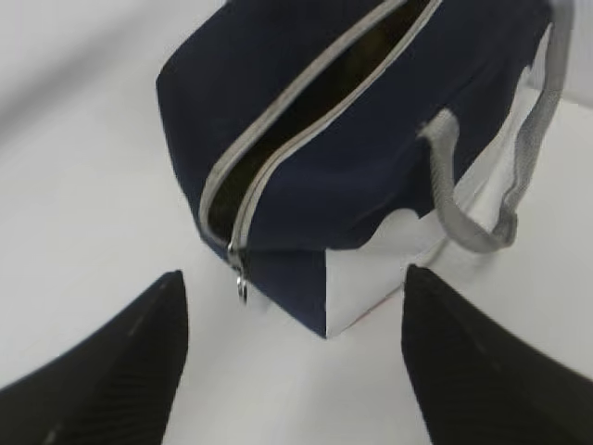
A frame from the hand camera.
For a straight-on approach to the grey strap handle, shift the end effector 6 centimetres to the right and 2 centimetres up.
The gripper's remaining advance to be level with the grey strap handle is 8 centimetres.
